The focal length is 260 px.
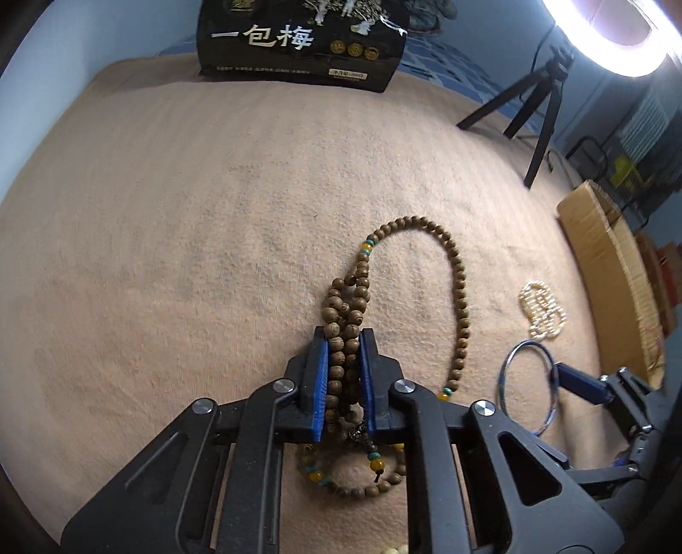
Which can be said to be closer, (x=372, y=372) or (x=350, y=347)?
(x=372, y=372)

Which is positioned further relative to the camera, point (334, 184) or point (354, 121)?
point (354, 121)

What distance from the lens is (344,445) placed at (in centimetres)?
10.1

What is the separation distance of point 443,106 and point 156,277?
1.267 feet

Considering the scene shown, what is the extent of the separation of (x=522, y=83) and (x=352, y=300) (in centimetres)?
33.9

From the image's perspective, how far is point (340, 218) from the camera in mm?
160

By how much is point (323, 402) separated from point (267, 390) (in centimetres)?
1.8

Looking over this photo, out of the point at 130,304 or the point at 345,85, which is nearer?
the point at 130,304

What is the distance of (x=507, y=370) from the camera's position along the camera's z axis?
0.445ft

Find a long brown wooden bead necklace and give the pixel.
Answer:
(458, 293)

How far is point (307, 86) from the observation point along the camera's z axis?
0.794 feet

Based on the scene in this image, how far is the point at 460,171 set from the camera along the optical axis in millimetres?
223

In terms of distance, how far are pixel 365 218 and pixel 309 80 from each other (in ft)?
0.687

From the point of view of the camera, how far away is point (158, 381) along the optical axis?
3.67 inches

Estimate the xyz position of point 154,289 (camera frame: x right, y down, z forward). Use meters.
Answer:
(-0.098, 0.011, 0.112)

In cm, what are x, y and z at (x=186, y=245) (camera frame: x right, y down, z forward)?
(-8.7, -1.3, 12.8)

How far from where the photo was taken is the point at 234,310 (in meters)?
0.120

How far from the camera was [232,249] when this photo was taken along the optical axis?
0.134m
